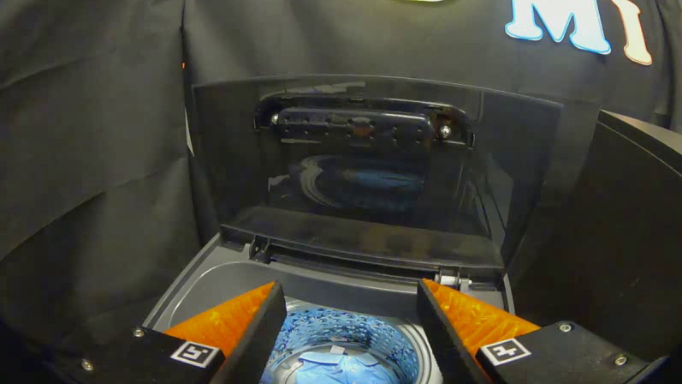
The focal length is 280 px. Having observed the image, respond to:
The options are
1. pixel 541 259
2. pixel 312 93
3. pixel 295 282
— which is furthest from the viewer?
pixel 541 259

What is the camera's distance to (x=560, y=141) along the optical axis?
25.30 inches

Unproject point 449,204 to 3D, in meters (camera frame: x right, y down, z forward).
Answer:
(0.107, 0.015, 0.263)

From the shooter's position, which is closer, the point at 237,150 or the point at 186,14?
the point at 237,150

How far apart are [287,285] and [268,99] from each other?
239mm

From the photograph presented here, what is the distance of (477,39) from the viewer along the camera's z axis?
0.58m

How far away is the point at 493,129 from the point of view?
0.690 ft

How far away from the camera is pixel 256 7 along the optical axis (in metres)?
0.56

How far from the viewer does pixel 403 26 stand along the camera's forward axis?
0.60 metres

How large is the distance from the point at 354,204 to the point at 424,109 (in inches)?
5.16

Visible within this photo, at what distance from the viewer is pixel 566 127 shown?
0.61 m

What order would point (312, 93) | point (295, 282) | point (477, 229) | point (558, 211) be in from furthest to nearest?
1. point (558, 211)
2. point (295, 282)
3. point (477, 229)
4. point (312, 93)

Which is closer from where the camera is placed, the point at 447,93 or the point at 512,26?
the point at 447,93

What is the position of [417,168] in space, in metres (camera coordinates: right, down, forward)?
(0.069, -0.024, 0.248)

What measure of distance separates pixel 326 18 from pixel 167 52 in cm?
43.1

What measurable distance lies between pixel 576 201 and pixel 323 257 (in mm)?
905

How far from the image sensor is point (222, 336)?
92mm

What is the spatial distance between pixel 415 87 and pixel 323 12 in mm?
588

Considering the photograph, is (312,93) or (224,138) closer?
(312,93)

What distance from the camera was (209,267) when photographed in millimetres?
303

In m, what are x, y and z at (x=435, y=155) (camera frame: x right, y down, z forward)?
(0.083, -0.036, 0.236)

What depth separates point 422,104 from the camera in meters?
0.22

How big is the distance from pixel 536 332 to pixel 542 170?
19.7 cm
